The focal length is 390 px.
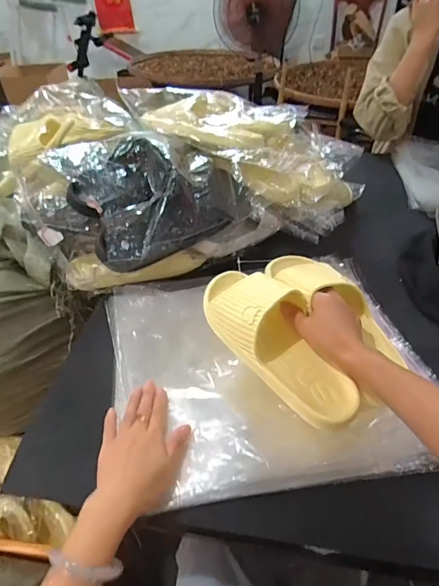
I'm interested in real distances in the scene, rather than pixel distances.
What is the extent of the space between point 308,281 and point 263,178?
0.950ft

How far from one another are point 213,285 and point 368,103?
35.23 inches

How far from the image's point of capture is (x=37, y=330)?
69.7 centimetres

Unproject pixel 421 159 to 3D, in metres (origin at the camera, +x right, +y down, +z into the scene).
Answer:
(0.513, -0.339, 0.990)

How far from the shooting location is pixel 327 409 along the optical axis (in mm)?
435

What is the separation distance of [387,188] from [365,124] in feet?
0.999

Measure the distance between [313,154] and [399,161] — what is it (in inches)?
15.68

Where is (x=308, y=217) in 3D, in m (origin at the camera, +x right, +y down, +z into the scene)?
(0.156, -0.133, 0.683)

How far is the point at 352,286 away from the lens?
0.514 metres

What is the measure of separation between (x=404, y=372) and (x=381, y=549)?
0.639 feet

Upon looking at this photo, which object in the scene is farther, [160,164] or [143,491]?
[160,164]

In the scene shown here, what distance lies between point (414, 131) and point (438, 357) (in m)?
0.849

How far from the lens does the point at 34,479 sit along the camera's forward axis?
76.5 cm

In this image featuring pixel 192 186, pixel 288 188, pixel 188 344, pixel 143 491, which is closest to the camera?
pixel 143 491

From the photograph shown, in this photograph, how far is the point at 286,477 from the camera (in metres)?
0.427

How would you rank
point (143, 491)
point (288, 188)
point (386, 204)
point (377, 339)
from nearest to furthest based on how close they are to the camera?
1. point (143, 491)
2. point (377, 339)
3. point (288, 188)
4. point (386, 204)

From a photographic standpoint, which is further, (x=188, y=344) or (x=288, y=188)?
(x=288, y=188)

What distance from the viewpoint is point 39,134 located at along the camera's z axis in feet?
2.448

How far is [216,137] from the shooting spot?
2.170ft

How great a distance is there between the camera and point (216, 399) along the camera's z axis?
1.638ft

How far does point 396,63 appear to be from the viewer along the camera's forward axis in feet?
3.632

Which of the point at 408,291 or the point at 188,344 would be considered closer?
the point at 188,344

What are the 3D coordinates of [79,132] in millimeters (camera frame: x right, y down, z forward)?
(-275, -313, 763)
